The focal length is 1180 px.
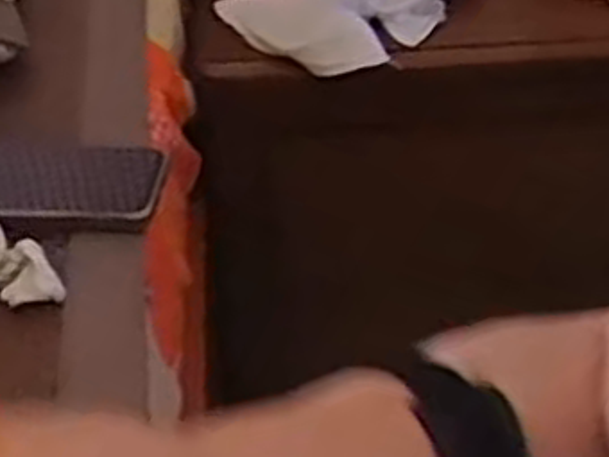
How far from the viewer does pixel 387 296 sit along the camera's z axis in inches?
41.10

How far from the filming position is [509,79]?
0.916 m

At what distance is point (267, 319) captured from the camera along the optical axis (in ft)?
3.449

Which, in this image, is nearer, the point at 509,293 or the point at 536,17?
the point at 536,17

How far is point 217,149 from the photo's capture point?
3.128 feet

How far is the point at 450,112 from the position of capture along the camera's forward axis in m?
0.929

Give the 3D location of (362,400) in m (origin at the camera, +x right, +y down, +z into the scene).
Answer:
(0.018, 0.055, 0.378)

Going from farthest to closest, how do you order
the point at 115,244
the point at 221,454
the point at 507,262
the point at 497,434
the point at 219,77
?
the point at 507,262, the point at 219,77, the point at 115,244, the point at 497,434, the point at 221,454

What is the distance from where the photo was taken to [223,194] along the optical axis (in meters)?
0.985

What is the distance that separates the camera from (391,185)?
0.977 m

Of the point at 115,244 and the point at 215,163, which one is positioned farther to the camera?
the point at 215,163

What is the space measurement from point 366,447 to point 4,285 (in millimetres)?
328

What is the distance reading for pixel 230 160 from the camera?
963mm

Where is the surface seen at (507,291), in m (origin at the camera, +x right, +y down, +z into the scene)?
(0.177, 0.054, 1.032)

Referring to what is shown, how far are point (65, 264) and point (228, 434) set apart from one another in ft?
1.082

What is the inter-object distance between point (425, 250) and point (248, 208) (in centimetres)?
15.7

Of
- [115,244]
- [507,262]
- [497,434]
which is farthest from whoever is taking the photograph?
[507,262]

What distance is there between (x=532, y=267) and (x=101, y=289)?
0.490 metres

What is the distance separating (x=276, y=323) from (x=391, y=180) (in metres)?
0.176

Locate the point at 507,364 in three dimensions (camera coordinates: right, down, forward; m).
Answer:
(0.072, 0.048, 0.422)

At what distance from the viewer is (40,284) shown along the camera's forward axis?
623 millimetres

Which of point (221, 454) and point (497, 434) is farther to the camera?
point (497, 434)

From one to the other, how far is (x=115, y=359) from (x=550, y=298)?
1.730 ft
